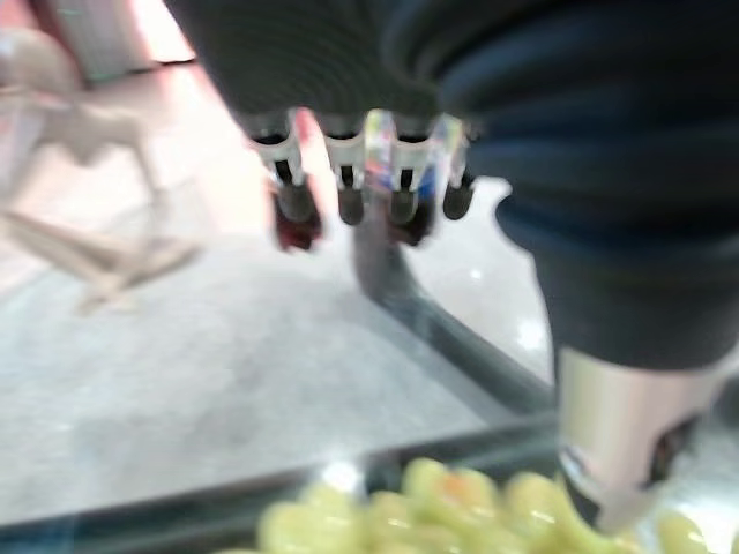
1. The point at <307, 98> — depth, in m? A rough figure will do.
Estimated at 0.08 m.
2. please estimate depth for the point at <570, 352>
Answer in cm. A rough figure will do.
The depth is 6 cm.
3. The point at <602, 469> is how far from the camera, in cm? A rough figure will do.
About 7 cm.
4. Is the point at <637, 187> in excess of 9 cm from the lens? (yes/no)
No
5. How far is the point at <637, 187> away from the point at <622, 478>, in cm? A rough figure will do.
It's about 6 cm.
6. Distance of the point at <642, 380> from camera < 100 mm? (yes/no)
Yes
